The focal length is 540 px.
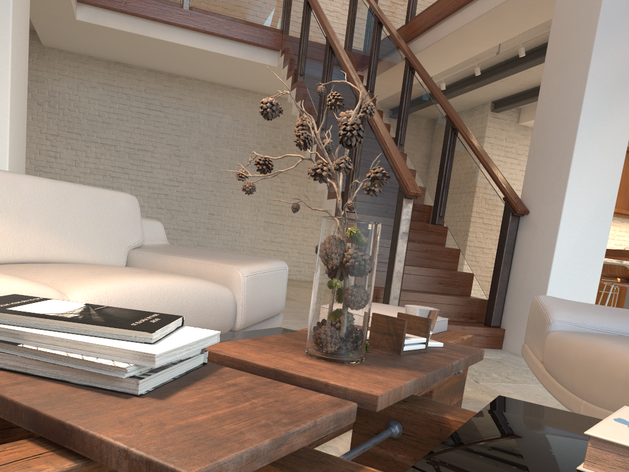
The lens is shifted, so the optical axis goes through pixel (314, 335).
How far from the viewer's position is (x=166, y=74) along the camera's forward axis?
7934mm

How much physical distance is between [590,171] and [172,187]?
6.28 m

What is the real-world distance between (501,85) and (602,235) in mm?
4478

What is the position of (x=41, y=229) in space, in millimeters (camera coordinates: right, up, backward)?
(-1120, 436, -2197)

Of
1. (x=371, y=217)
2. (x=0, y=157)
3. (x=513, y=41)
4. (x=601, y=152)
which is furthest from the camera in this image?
(x=513, y=41)

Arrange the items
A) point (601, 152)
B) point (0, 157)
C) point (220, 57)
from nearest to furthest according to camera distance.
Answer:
1. point (0, 157)
2. point (601, 152)
3. point (220, 57)

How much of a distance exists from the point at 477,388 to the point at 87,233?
6.53 feet

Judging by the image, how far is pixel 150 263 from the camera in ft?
8.20

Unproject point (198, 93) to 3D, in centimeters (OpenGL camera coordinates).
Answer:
(-176, 368, -812)

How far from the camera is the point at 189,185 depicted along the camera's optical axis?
27.4ft

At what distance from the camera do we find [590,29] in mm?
3459

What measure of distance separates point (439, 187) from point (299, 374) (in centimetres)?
435

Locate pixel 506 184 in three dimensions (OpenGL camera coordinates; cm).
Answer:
(146, 115, -407)

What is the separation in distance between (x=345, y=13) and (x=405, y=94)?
13.2 feet

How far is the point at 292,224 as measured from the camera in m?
8.98

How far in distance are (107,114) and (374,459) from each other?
8.12m

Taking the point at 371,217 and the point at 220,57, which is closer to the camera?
the point at 371,217

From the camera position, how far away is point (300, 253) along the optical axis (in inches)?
360

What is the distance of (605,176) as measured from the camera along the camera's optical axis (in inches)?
144

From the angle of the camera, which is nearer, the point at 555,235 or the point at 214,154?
the point at 555,235

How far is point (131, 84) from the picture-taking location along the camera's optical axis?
25.6 ft

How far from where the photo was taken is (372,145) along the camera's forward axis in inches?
167

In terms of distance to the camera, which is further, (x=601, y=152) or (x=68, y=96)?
(x=68, y=96)
